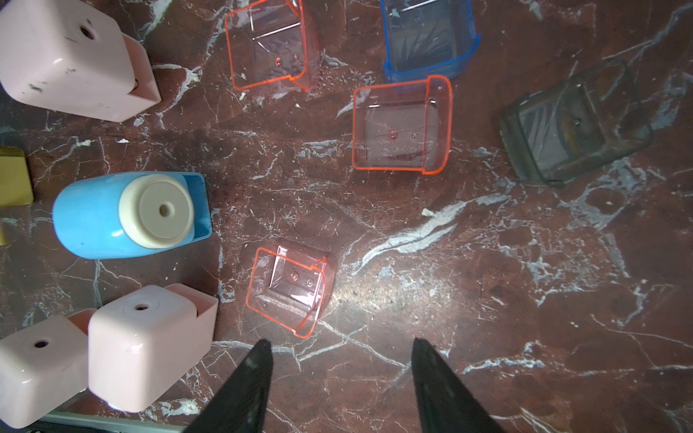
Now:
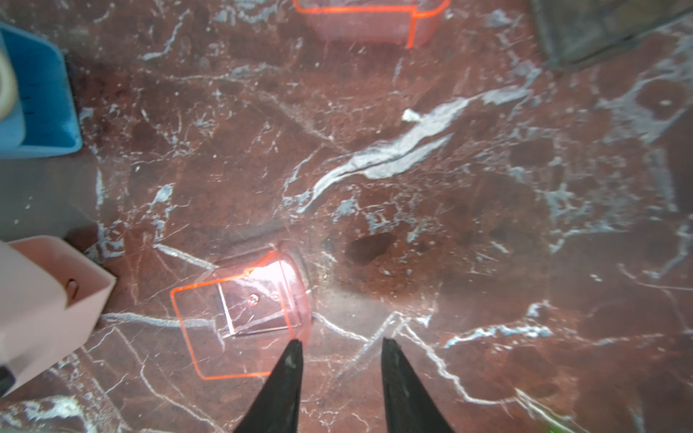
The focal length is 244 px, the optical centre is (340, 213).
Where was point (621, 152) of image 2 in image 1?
[581, 236]
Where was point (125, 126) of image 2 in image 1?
[239, 219]
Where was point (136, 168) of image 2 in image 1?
[245, 245]
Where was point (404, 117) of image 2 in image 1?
[423, 213]
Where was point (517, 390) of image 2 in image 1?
[522, 409]
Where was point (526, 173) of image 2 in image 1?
[512, 249]
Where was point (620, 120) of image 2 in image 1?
[577, 214]
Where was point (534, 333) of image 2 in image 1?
[531, 365]
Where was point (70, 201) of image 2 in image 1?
[202, 266]
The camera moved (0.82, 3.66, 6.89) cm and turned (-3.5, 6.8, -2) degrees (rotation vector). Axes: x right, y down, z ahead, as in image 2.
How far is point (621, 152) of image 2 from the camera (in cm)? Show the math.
Match in image 1: (581, 236)
Lens distortion: small
Corrected for the turn = (581, 236) rotated by (3.5, -6.8, 2) degrees = (528, 227)
Disparity in x = 528 - 621 = -93 px
Pixels from centre = 528 - 340 = 188 px
Depth = (focal length * move right - pixels from centre * move ahead) / disparity = (244 * 0.82 - 188 * 6.89) / (-93) = (200.08 - 1295.32) / (-93) = -1095.24 / (-93) = 11.8 cm
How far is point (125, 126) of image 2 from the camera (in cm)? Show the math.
Match in image 1: (239, 219)
Lens distortion: small
Corrected for the turn = (239, 219) rotated by (3.5, -6.8, 2) degrees = (203, 200)
Disparity in x = 203 - 125 = 78 px
Pixels from centre = 203 - 340 = -137 px
Depth = (focal length * move right - pixels from centre * move ahead) / disparity = (244 * 0.82 - (-137) * 6.89) / 78 = (200.08 - (-943.93)) / 78 = 1144.01 / 78 = 14.7 cm
